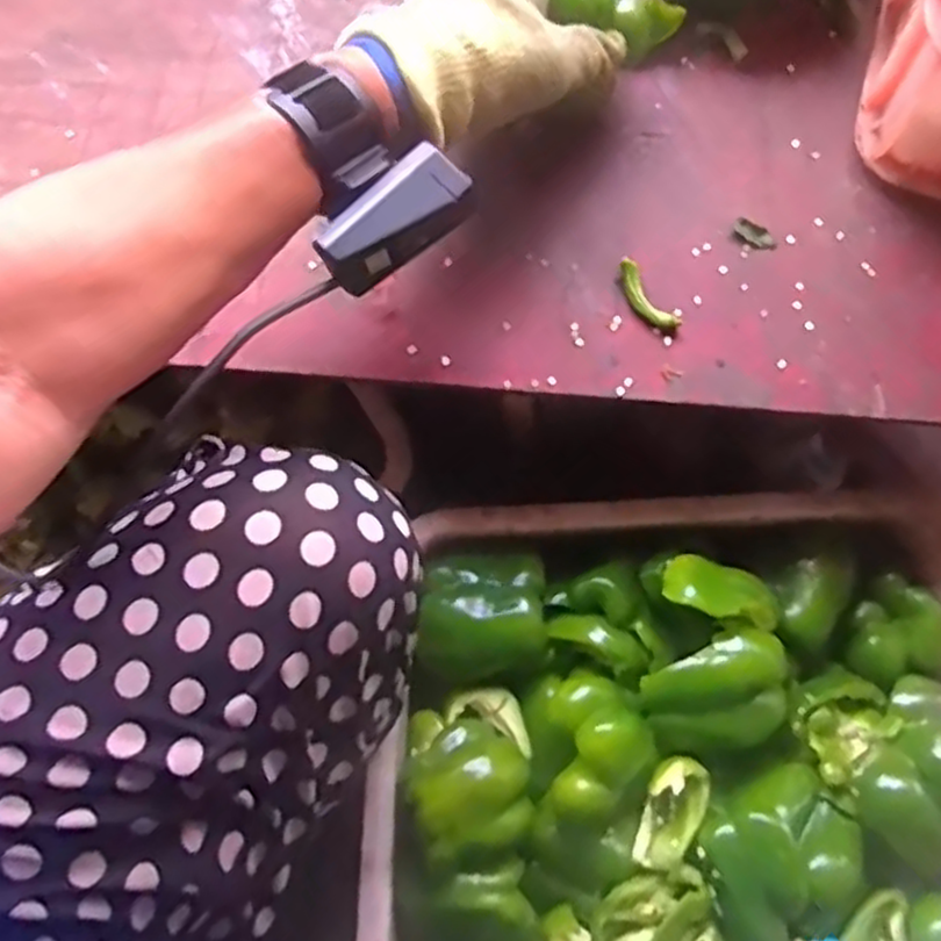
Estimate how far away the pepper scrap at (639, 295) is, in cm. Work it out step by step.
Edge pixels: (619, 262), (676, 331)
Physical size ≈ 4.9 cm
Size in the image = √((676 - 619)² + (331 - 262)²) = 89 px
Focal length ≈ 810 px
Distance from the camera = focal length × physical size / size in the image = 810 × 4.9 / 89 = 44.6 cm
